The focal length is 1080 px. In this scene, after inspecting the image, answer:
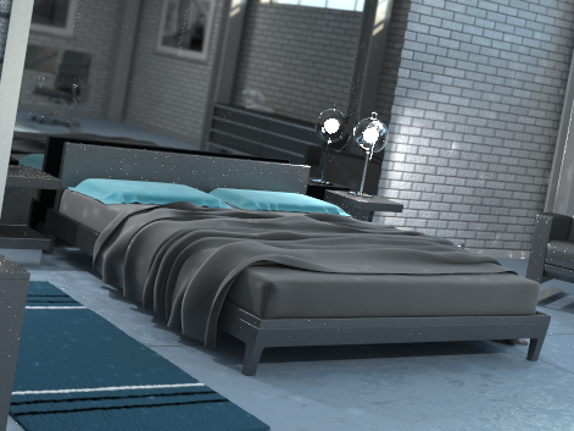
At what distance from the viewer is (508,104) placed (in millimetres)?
8936

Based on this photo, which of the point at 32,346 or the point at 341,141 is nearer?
the point at 32,346

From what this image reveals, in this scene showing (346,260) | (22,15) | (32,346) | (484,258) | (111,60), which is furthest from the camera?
(111,60)

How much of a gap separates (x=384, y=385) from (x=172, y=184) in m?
2.24

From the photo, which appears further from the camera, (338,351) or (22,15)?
(338,351)

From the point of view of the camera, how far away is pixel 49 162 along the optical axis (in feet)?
21.3

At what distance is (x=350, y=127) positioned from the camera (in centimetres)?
780

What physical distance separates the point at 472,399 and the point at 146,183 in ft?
8.12

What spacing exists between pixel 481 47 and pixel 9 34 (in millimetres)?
7277

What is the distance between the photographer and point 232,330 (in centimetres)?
484

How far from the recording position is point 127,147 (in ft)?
22.3

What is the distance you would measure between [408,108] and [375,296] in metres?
3.45

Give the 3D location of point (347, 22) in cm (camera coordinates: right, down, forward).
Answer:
(43, -137, 758)

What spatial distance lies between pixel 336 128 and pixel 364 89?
1.20ft

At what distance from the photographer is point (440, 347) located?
19.1 feet

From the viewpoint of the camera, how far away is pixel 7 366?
3.02 m

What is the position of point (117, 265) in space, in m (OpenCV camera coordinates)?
(-0.87, 0.25, 5.61)

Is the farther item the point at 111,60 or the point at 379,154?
the point at 379,154

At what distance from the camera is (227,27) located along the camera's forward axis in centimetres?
702

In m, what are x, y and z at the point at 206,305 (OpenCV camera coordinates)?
(-0.36, 0.40, 4.95)

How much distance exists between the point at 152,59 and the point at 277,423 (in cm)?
320

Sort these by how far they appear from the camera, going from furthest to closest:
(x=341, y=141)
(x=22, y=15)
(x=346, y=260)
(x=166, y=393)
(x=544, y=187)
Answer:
1. (x=544, y=187)
2. (x=341, y=141)
3. (x=346, y=260)
4. (x=166, y=393)
5. (x=22, y=15)

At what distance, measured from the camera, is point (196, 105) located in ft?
23.0
